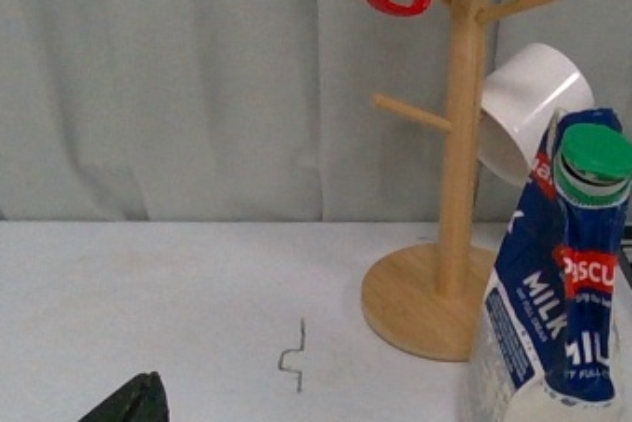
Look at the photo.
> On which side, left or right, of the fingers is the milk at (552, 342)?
right
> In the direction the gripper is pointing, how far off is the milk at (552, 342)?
0.169 meters
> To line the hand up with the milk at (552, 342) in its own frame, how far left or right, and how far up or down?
right: 0.060 meters and down: 0.130 meters
